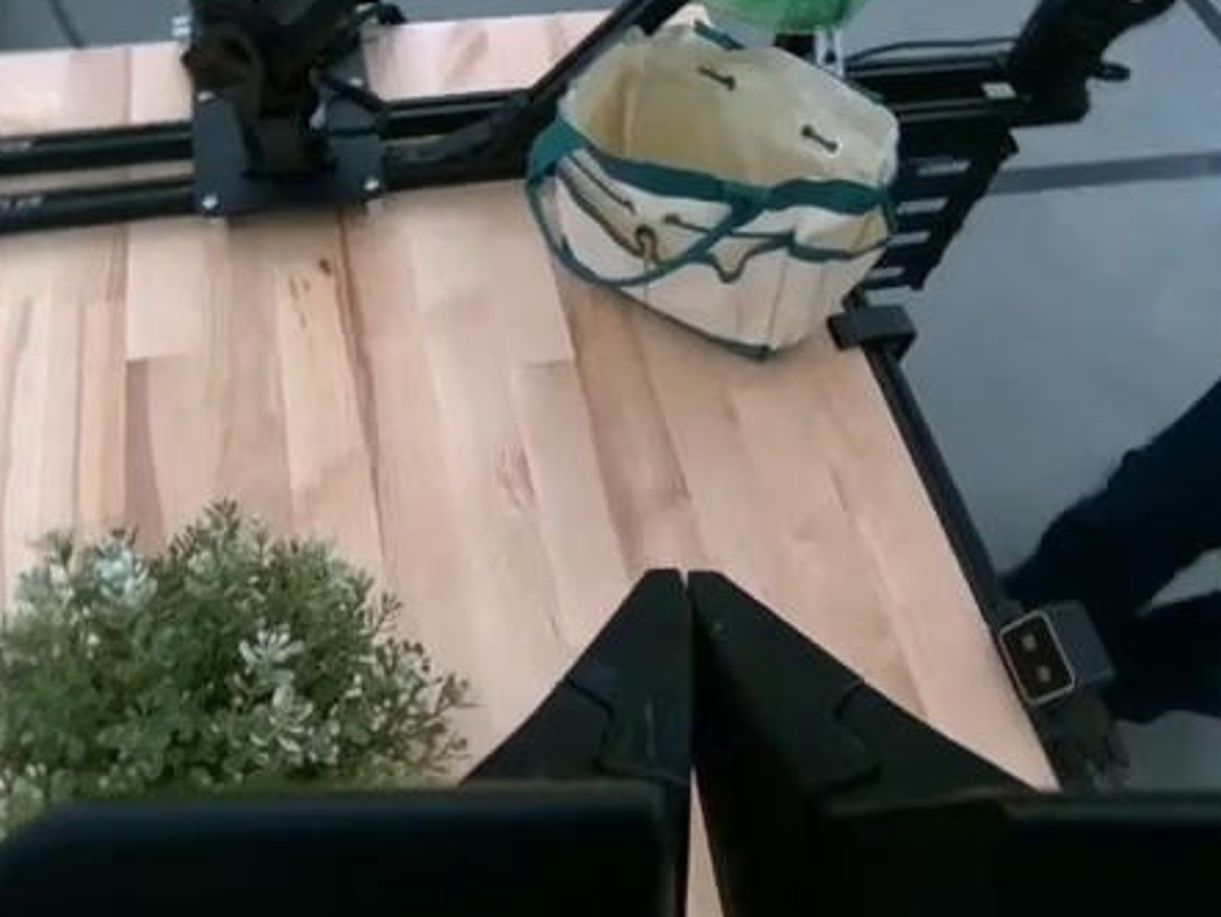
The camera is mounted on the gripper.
> Looking at this photo, is the bushy plant at (x=197, y=667) or the bag at (x=714, y=153) farther from where the picture was taken? Use a full sentence.
Checking the bushy plant at (x=197, y=667) against the bag at (x=714, y=153), the farther from the camera turns out to be the bag.
> Grasp planning: width of the bag at (x=714, y=153)? Tell me briefly.
The width of the bag at (x=714, y=153) is 20.1 centimeters.
> what is distance between the bag at (x=714, y=153) and the bushy plant at (x=197, y=667)
Use a full sentence.
distance from the bag at (x=714, y=153) to the bushy plant at (x=197, y=667) is roughly 38.4 centimeters
